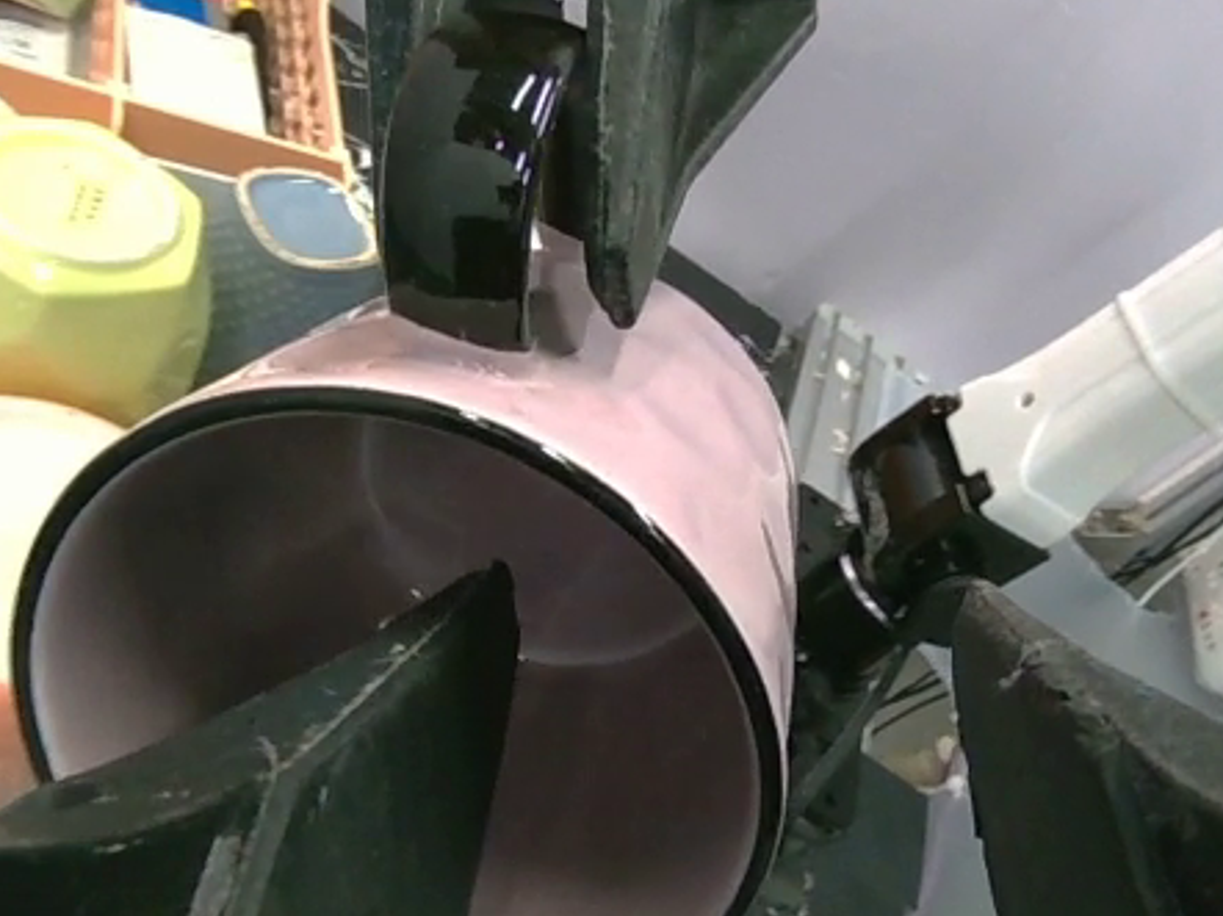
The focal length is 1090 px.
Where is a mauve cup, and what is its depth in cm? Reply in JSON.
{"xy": [388, 455], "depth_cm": 16.1}
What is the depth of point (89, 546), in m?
0.12
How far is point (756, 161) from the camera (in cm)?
70.2
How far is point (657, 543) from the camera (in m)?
0.11
